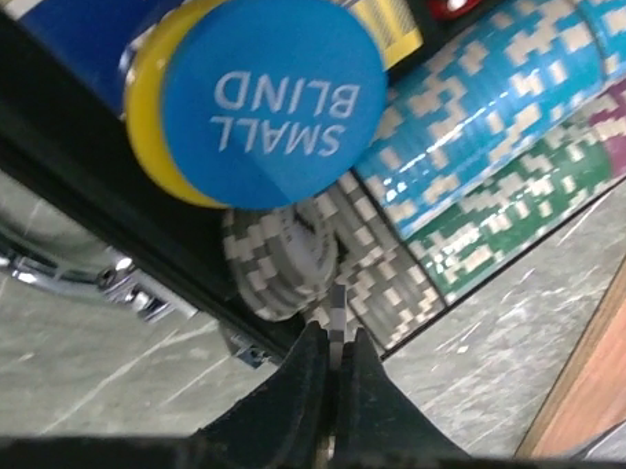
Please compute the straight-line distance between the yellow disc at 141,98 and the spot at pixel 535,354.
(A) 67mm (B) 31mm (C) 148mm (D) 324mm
(D)
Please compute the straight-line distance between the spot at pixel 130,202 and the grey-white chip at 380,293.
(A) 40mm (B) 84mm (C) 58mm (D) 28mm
(B)
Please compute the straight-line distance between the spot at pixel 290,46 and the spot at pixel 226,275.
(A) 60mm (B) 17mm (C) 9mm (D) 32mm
(A)
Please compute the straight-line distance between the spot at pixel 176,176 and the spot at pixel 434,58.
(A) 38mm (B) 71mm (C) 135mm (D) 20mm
(B)
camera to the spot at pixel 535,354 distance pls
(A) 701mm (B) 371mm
(B)
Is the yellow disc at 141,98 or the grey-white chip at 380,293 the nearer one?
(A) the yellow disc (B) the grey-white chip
(A)
